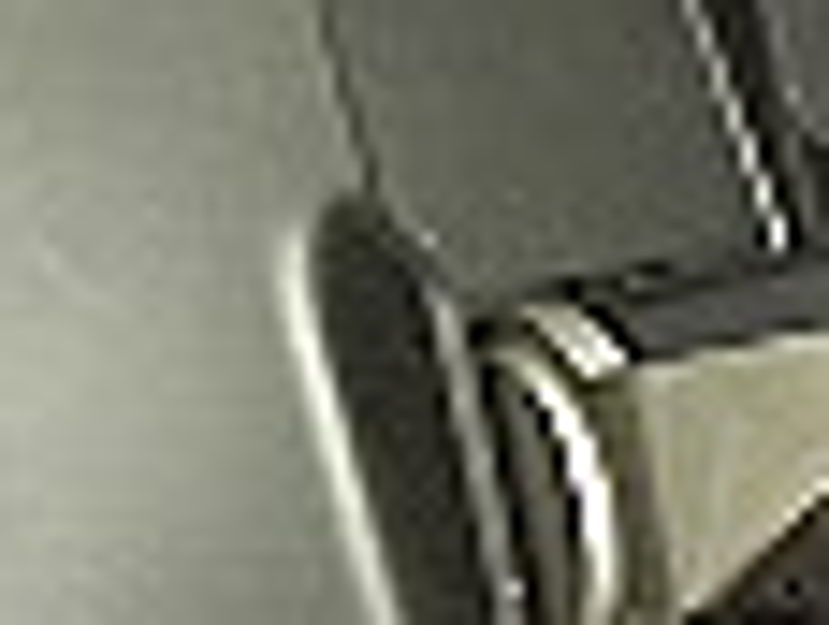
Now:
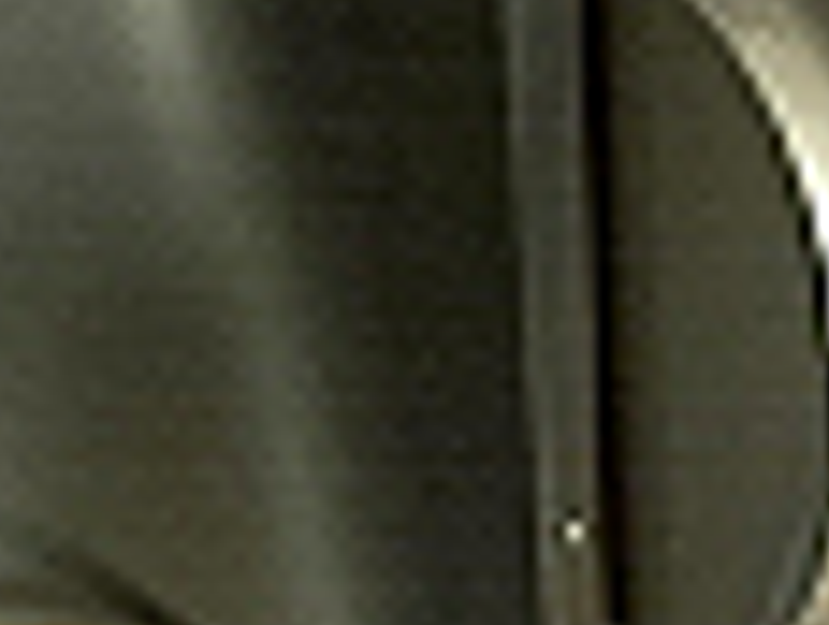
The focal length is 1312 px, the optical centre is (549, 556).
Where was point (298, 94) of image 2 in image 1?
[380, 419]
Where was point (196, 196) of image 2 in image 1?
[341, 465]
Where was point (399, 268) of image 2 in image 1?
[426, 480]
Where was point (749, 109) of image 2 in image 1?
[537, 385]
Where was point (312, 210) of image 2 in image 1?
[389, 464]
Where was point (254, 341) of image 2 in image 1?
[369, 523]
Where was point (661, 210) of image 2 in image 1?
[521, 433]
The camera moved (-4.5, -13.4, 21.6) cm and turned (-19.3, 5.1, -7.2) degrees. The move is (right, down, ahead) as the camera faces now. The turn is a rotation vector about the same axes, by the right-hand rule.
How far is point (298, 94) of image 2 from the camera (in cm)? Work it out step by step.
In image 1: (380, 419)
Lens distortion: small
Corrected for the turn = (380, 419) rotated by (19.3, -5.1, 7.2) degrees = (286, -100)
Shift in y = -100 - 94 = -194 px
Pixels from centre = -100 - 556 = -656 px
Depth = (focal length × move down - pixels from centre × move ahead) / shift = (1312 × (-13.4) - (-656) × 21.6) / (-194) = (-17580.8 - (-14169.6)) / (-194) = -3411.2 / (-194) = 17.6 cm
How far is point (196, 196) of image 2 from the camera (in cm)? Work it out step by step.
In image 1: (341, 465)
Lens distortion: small
Corrected for the turn = (341, 465) rotated by (19.3, -5.1, 7.2) degrees = (238, -51)
Shift in y = -51 - 196 = -247 px
Pixels from centre = -51 - 556 = -607 px
Depth = (focal length × move down - pixels from centre × move ahead) / shift = (1312 × (-13.4) - (-607) × 21.6) / (-247) = (-17580.8 - (-13111.2)) / (-247) = -4469.6 / (-247) = 18.1 cm
